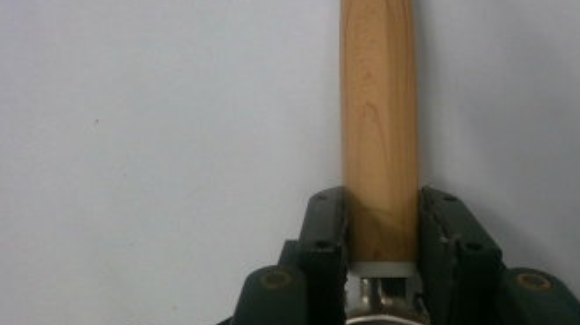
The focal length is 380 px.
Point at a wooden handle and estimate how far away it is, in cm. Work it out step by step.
Location: (378, 74)
Edge pixels: (344, 128), (416, 126)
Size in pixels = √((416 - 344)² + (128 - 126)²) = 72 px
Physical size ≈ 1.7 cm
Depth = focal length × physical size / size in pixels = 380 × 1.7 / 72 = 9.0 cm
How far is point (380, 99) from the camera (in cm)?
9.1
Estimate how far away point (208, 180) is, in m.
0.131
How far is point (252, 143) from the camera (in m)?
0.129
